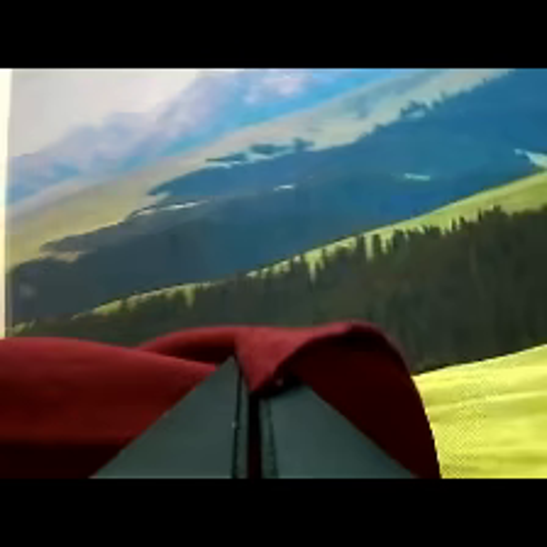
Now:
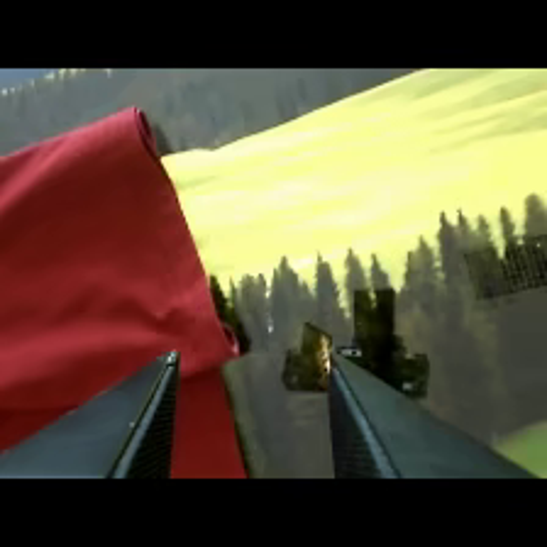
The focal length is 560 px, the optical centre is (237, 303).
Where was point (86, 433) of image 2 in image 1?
on the gripper
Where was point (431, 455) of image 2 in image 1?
on the gripper
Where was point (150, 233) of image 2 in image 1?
hidden
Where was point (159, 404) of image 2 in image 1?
on the gripper
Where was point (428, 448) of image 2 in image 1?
on the gripper
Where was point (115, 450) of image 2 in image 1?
on the gripper
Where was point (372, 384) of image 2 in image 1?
on the gripper
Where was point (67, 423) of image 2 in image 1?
on the gripper
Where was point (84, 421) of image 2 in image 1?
on the gripper
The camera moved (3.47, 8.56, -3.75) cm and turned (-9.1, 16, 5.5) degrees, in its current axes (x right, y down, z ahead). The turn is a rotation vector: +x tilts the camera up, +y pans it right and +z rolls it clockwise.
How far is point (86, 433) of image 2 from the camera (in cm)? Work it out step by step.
In image 1: it moves with the camera, so can't triangulate
Depth ~ 11.2 cm
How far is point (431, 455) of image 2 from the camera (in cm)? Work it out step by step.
In image 1: it moves with the camera, so can't triangulate
Depth ~ 10.5 cm
